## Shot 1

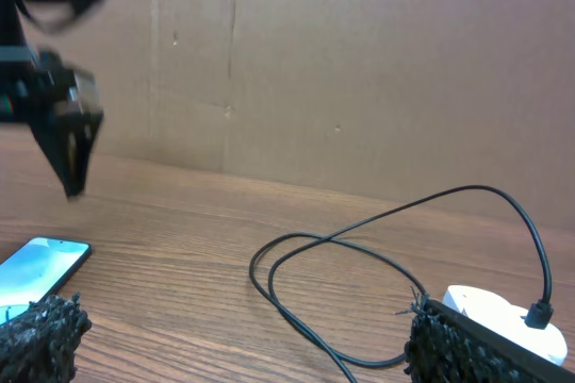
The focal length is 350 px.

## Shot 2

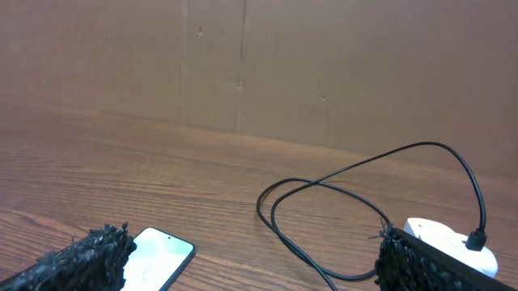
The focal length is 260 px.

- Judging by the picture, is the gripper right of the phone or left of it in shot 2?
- Right.
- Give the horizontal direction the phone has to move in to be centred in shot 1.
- Right.
